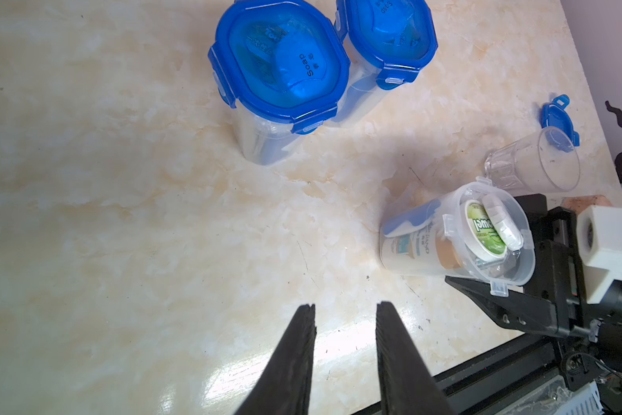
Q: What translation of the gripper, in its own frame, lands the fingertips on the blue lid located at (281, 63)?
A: The hand-frame displacement from the fingertips to the blue lid located at (281, 63) is 39 millimetres left, 70 millimetres up and 114 millimetres forward.
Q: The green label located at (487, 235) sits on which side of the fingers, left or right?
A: I'd say right.
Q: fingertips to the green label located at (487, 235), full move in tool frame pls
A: Move 112 millimetres right, 46 millimetres down and 99 millimetres forward.
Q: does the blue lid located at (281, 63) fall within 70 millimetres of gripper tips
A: Nope
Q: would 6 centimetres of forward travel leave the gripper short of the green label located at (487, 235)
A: Yep
